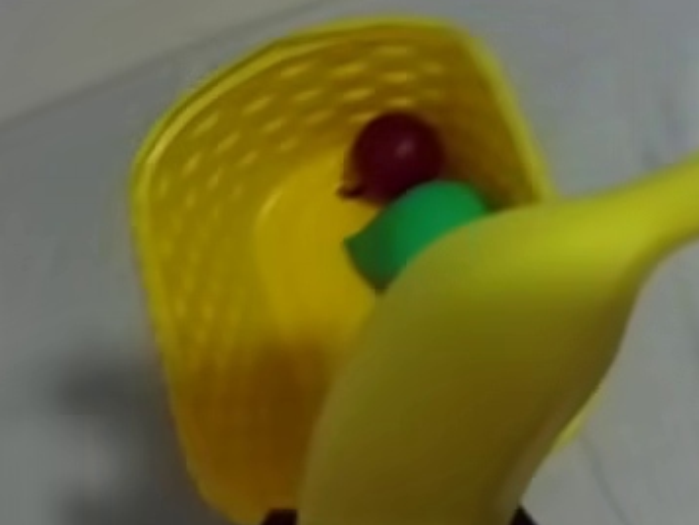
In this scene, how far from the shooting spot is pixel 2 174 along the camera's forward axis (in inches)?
20.69

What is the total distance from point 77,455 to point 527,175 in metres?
0.330

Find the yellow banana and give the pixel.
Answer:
[472, 394]

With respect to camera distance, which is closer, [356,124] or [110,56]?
[356,124]

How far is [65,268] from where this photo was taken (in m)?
0.494

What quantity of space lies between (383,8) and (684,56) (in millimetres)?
196

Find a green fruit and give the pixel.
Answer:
(419, 227)

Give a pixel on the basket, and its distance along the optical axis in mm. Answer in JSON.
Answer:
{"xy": [230, 288], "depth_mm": 407}

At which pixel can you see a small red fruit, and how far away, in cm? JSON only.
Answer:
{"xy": [393, 154], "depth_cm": 41.5}

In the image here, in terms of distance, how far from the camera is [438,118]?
0.407 m

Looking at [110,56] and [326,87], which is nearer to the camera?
[326,87]

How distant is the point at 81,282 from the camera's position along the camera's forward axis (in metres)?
0.489

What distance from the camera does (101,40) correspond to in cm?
49.6

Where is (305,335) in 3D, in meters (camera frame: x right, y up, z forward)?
(-0.025, -0.041, 0.429)

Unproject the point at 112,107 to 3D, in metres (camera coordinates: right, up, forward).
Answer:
(-0.168, 0.110, 0.514)

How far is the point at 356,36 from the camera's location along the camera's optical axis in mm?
376

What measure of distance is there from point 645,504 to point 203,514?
0.256 metres

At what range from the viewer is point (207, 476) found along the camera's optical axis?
297mm

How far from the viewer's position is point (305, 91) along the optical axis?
1.335ft

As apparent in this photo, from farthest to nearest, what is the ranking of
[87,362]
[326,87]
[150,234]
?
[87,362], [326,87], [150,234]

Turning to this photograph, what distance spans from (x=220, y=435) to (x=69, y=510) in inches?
7.93
